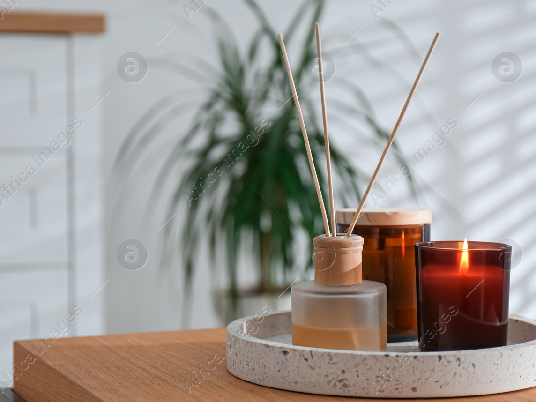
To grasp the burning candle @ <462, 294>, what opening width is needed?
A) 7 cm B) 4 cm

A

Checking: how far is the wooden candle lid @ <385, 216> from my camera right now?
A) 141 cm B) 71 cm C) 100 cm

C

Work out how long the reed diffuser bottle @ <338, 257> is.
A) 233 cm B) 26 cm C) 54 cm D) 113 cm

B

Work out how long the wooden candle lid @ <385, 216> is.
A) 3 cm B) 13 cm C) 5 cm D) 8 cm

D

What size is the amber glass candle jar @ <391, 258> along its longest edge?
A) 25 cm B) 52 cm C) 109 cm D) 12 cm

D

What's the camera depth reading for the burning candle @ <462, 294>?
A) 52 cm B) 163 cm C) 92 cm

C

